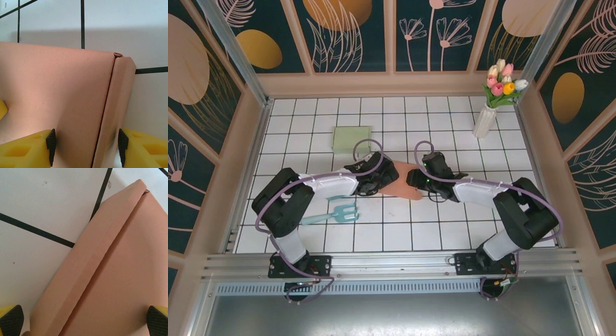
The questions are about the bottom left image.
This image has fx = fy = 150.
- gripper-frame offset to the paper box at pixel 131,280 (cm; count right and up and forward as positive): [2.8, 2.2, 0.4]
